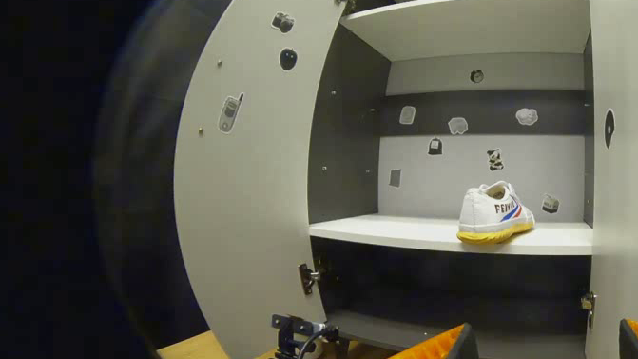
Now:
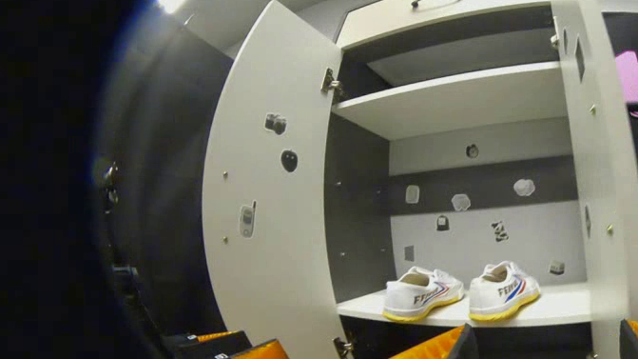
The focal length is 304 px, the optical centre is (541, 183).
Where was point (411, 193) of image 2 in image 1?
[406, 114]
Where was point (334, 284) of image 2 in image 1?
[310, 200]
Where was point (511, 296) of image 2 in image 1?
[507, 217]
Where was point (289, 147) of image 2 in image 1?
[291, 46]
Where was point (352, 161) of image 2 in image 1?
[350, 73]
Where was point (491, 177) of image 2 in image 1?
[493, 104]
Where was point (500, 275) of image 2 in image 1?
[496, 194]
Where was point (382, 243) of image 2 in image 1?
[368, 164]
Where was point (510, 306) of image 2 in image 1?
[505, 227]
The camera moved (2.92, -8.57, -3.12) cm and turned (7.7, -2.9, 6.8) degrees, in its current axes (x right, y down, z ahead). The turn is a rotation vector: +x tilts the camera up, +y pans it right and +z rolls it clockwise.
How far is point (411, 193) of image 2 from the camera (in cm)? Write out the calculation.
Match in image 1: (406, 114)
Lens distortion: too large to triangulate
Depth ≈ 75.9 cm
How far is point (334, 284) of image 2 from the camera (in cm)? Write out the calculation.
Match in image 1: (310, 200)
Lens distortion: too large to triangulate
Depth ≈ 46.8 cm
